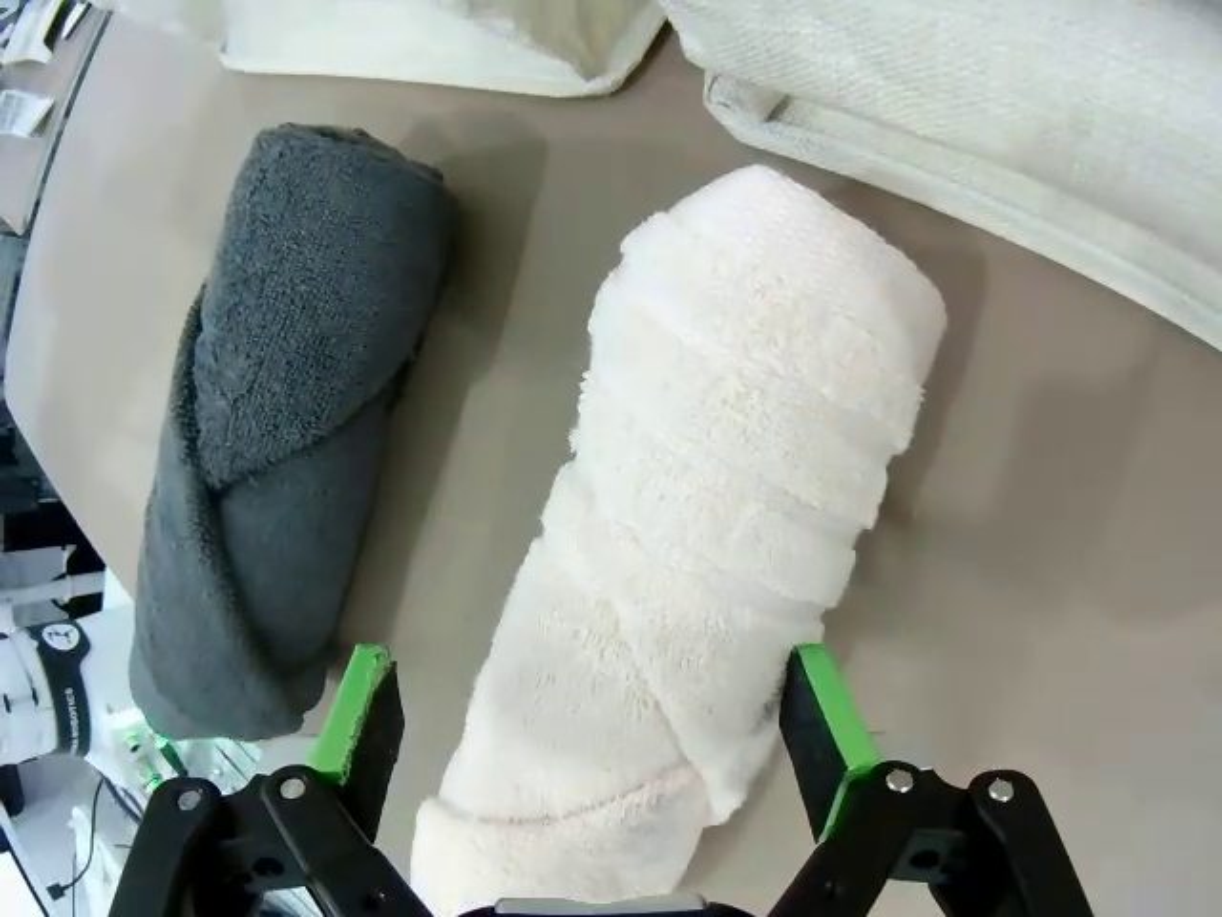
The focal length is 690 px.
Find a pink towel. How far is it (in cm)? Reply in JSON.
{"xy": [707, 556], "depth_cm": 13.1}
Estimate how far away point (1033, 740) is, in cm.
15.7
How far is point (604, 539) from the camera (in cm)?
13.9
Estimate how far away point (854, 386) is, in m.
0.128
